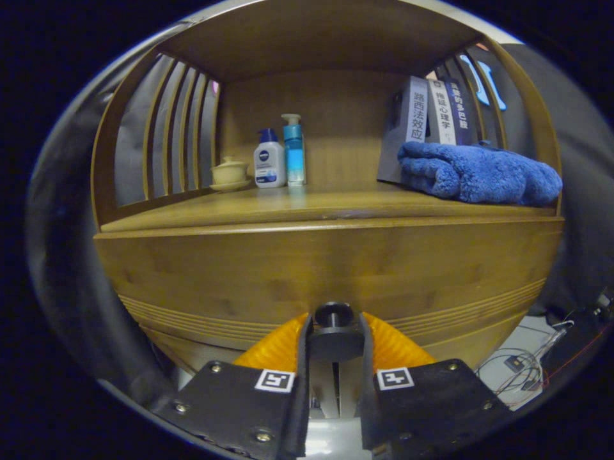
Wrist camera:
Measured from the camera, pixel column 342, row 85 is 40 centimetres away.
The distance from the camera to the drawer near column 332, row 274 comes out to 13 centimetres.
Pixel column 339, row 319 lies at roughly 13 centimetres from the camera.
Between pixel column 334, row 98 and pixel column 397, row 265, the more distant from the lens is pixel column 334, row 98.
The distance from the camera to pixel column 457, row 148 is 14 centimetres.
